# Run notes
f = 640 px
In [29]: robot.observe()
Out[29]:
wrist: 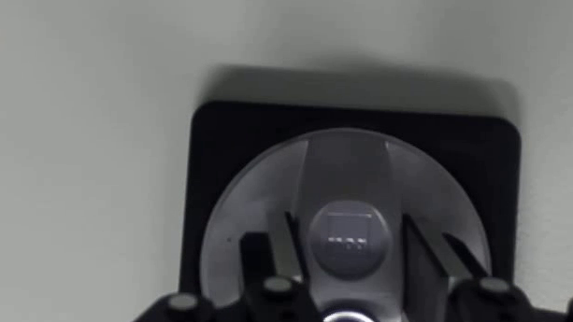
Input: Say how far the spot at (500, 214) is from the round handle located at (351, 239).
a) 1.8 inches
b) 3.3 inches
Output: a
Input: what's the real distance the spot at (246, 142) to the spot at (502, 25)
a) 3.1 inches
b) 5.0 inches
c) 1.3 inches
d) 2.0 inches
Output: a
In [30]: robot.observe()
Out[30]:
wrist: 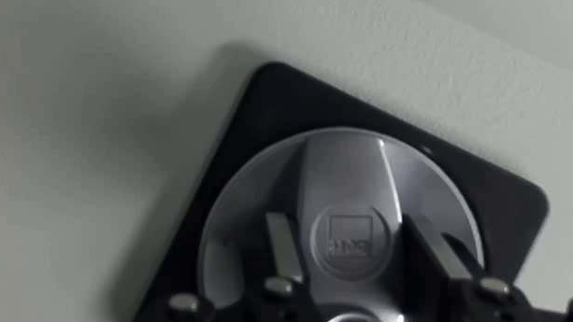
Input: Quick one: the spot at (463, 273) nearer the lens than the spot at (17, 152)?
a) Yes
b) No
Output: a
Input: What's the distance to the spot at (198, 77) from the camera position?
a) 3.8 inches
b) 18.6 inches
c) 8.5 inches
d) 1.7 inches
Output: c
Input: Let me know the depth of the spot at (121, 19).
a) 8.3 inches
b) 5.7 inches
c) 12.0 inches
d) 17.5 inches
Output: a
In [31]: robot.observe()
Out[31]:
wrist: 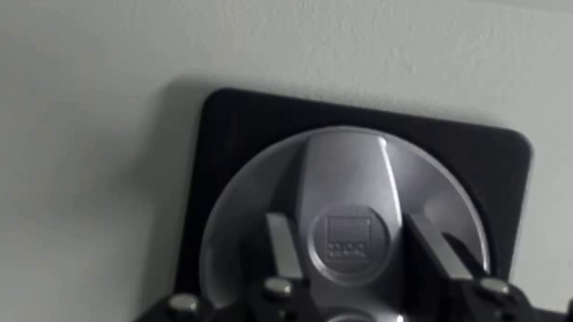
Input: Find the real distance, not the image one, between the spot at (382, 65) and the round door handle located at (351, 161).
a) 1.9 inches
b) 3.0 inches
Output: a
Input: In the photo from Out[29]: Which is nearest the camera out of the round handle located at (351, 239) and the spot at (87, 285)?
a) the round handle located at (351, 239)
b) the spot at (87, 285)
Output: a
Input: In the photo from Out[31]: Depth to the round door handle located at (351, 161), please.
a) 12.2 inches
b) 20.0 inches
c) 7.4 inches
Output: c
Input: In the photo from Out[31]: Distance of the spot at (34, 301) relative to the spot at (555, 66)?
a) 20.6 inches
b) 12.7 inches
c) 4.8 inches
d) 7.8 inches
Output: d
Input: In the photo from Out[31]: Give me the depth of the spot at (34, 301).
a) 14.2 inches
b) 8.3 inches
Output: b
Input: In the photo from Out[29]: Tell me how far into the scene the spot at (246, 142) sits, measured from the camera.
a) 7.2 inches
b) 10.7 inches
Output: a
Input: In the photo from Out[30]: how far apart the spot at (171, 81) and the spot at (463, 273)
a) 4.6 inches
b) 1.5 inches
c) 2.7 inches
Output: a
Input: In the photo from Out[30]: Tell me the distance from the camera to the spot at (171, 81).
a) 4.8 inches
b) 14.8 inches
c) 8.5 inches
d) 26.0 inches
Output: c
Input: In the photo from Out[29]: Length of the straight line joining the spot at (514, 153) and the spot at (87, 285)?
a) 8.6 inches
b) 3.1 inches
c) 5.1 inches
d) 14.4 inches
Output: c
